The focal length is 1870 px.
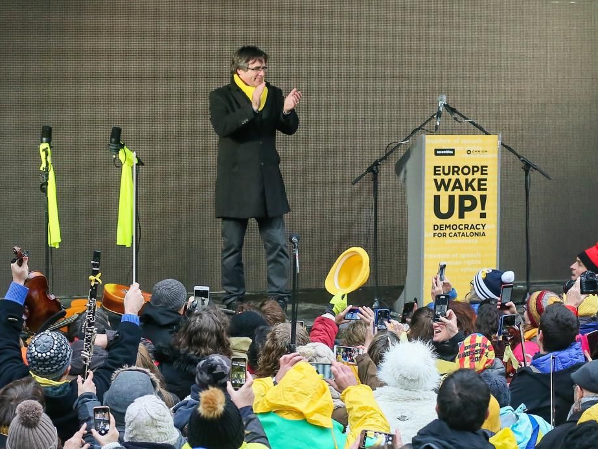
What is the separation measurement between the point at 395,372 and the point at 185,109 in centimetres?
956

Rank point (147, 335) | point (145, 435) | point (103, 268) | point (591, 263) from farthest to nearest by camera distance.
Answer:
point (103, 268) → point (591, 263) → point (147, 335) → point (145, 435)

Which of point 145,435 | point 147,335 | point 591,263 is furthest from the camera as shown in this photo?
point 591,263

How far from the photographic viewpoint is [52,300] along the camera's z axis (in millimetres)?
8653

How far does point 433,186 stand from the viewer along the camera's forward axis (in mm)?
12495

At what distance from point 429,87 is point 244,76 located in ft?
14.3

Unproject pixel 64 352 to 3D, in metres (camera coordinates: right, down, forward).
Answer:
(-0.74, 0.40, 5.87)

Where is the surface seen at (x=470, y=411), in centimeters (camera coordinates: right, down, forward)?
(47, 52, 518)

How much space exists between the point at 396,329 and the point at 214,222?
7167mm

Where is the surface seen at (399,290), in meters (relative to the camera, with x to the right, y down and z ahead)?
(0.87, 0.57, 16.16)

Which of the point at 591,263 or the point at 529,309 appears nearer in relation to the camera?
the point at 529,309

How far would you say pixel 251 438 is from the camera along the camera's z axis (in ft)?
17.1

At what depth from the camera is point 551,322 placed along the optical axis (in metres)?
7.28

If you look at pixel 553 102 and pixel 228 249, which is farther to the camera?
pixel 553 102

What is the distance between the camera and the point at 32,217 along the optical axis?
15.1 metres

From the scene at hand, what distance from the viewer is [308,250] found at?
16063 millimetres

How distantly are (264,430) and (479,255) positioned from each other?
24.5 feet

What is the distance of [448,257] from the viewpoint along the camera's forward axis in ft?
41.4

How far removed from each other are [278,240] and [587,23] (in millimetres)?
5488

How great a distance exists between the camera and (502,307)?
29.0 ft

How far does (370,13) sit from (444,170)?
362cm

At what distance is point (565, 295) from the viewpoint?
10027 millimetres

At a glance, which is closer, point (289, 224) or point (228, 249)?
point (228, 249)
